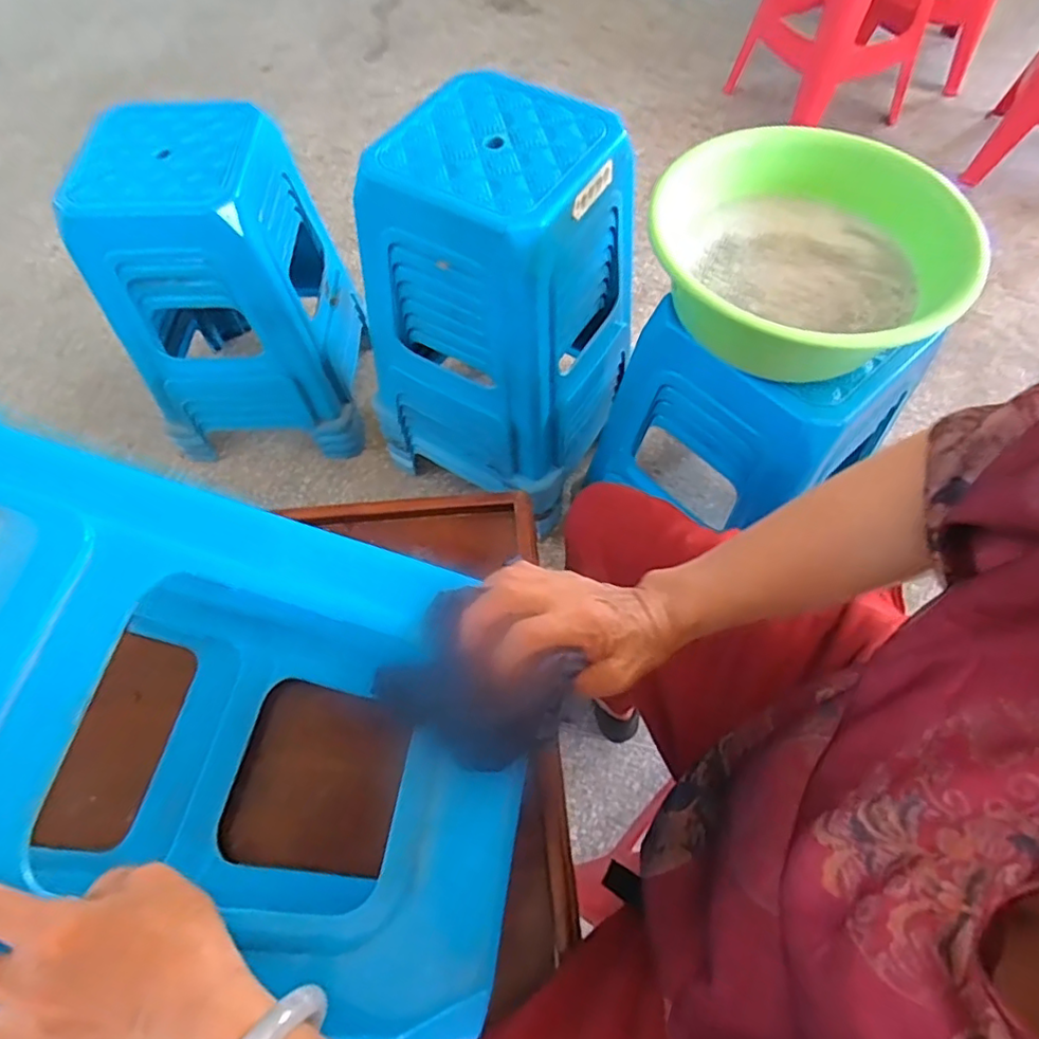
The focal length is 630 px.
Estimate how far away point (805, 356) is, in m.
0.638
